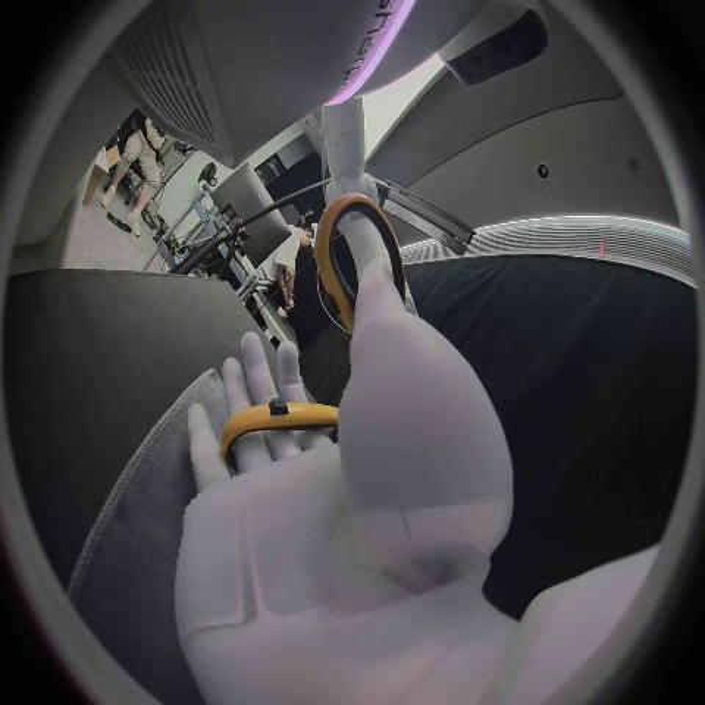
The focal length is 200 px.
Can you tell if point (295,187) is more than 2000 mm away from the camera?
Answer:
yes
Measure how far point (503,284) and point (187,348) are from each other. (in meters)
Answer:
approximately 1.732 m
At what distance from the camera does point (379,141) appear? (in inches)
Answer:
approximately 53.4 in
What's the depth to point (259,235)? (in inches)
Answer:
approximately 45.5 in
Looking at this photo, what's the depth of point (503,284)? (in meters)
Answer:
approximately 1.183 m
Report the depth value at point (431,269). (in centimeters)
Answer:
approximately 207.0 cm
